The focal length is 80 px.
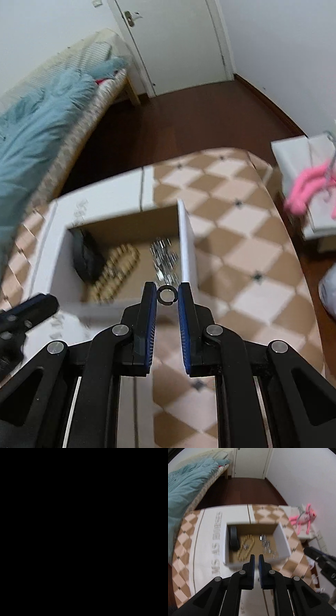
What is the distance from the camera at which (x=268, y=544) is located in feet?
0.93

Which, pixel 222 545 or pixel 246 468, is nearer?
pixel 222 545

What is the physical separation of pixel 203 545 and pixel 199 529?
81mm

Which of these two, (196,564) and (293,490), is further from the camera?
(293,490)

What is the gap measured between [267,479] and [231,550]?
7.320ft

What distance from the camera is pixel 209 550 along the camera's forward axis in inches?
9.53

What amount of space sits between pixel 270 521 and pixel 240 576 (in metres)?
0.32

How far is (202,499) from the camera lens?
1085 mm

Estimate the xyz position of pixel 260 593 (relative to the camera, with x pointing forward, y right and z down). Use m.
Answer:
(0.187, 0.024, 0.185)

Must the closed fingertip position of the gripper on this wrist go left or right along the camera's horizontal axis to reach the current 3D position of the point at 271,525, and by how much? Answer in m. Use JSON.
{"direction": "right", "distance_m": 0.059}

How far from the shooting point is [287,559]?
0.26 metres

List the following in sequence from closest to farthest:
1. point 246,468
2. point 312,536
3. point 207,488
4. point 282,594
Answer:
point 282,594
point 207,488
point 312,536
point 246,468

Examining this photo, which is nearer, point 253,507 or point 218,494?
point 253,507

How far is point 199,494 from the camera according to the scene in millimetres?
459

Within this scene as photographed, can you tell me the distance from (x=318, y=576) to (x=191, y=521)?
3.817 feet

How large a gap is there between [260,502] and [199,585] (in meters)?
1.23

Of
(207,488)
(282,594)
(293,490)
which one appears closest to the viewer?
(282,594)

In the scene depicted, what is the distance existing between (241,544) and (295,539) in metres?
0.23

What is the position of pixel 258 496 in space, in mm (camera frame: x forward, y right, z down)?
(1282, 112, -614)

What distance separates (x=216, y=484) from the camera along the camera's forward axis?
144.2 centimetres

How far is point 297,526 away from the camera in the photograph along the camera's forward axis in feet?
2.44

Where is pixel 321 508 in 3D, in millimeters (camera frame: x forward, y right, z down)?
(531, 679, -243)

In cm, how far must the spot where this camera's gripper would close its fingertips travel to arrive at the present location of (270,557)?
14.8

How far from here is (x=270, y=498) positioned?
1304 mm

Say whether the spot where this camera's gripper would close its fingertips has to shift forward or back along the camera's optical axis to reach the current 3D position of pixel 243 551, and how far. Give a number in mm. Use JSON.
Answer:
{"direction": "forward", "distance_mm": 127}

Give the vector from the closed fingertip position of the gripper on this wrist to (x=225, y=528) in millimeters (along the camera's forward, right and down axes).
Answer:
(87, -80, -50)

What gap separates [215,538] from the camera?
10.66 inches
